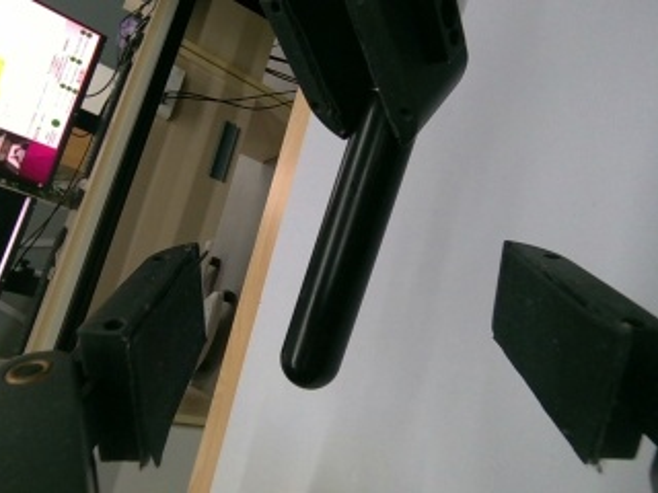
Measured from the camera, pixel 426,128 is 0.323m away.
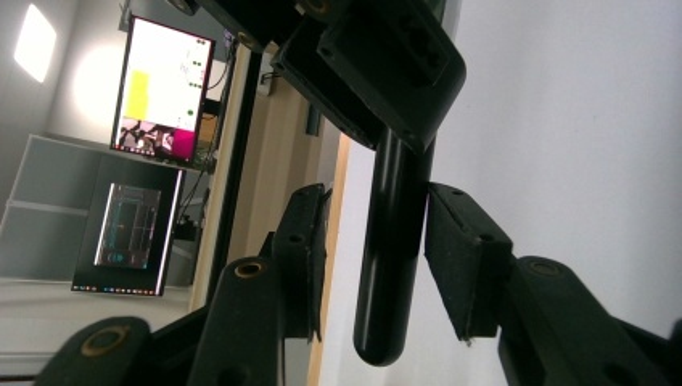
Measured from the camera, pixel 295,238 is 0.077m away.
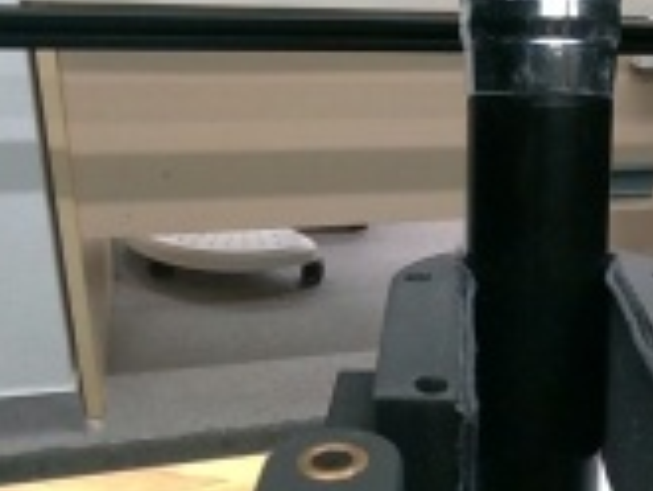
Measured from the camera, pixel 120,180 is 1.390m away.
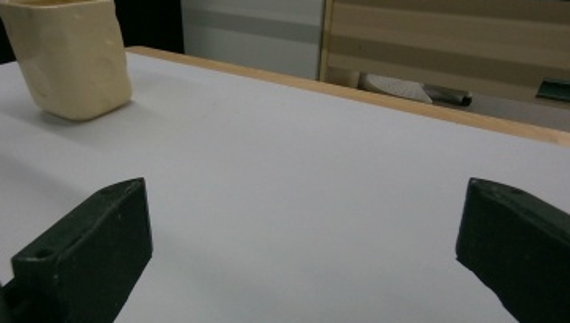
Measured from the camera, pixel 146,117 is 0.364m away.
